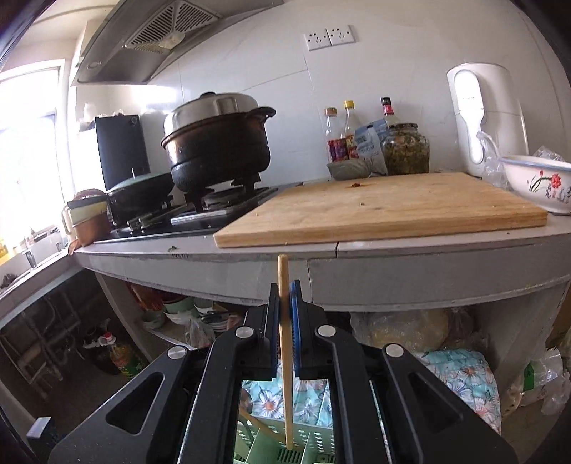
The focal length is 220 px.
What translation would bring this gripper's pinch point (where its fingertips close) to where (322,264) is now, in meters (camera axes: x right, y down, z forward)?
(0.040, -0.007, 0.092)

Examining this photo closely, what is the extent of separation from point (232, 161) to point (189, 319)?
54.4 centimetres

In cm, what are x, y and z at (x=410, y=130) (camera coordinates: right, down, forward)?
(30.3, -25.1, 41.4)

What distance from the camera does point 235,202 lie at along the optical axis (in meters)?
0.513

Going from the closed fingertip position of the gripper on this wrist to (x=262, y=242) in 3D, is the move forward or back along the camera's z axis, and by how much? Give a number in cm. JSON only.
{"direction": "forward", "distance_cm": 12.3}

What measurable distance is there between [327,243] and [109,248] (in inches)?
23.61

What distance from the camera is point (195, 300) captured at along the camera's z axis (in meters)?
0.734

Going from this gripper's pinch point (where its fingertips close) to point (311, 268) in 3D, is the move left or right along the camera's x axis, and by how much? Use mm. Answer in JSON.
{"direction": "right", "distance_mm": 29}

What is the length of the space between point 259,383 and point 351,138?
0.678 m

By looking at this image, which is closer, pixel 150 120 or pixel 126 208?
pixel 126 208

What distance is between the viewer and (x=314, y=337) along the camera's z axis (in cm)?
8.0

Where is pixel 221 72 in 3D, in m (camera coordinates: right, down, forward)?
(-0.263, -0.697, 0.718)

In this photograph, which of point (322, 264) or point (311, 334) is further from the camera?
point (322, 264)

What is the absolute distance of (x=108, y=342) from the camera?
0.742 metres

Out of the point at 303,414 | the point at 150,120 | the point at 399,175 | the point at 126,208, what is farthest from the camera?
the point at 150,120

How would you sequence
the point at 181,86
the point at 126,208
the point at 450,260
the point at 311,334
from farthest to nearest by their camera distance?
the point at 181,86
the point at 126,208
the point at 450,260
the point at 311,334

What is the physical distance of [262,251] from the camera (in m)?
0.246

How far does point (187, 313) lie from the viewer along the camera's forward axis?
688mm

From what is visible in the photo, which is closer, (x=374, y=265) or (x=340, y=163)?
(x=374, y=265)

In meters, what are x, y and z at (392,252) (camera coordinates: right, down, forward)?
(0.104, 0.016, 0.190)

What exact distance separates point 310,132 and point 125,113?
1.246 m

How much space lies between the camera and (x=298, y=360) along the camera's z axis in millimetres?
71

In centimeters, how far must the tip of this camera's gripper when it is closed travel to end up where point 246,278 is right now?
14.8

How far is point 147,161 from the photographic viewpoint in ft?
3.430

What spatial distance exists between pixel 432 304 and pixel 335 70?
75.2 cm

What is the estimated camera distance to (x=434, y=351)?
0.316m

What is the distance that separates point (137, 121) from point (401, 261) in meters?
1.399
